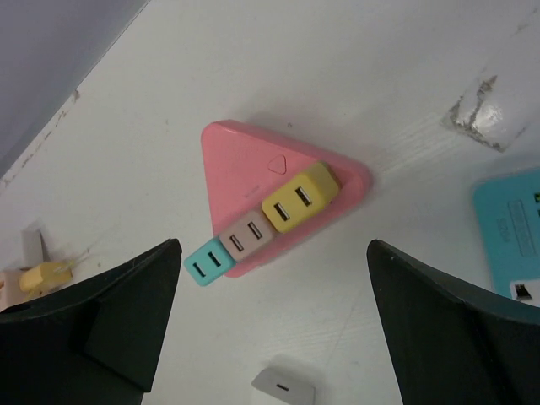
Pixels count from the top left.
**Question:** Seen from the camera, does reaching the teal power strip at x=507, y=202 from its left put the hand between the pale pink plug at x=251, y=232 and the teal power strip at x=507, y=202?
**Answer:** Yes

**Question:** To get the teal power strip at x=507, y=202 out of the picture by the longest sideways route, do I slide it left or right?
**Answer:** Left

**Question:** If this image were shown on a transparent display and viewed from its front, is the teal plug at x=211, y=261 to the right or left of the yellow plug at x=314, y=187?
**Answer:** Left

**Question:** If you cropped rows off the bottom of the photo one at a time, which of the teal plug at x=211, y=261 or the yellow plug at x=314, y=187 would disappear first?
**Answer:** The teal plug

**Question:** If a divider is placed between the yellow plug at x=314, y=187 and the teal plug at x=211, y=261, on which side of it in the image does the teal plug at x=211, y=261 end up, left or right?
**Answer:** Left

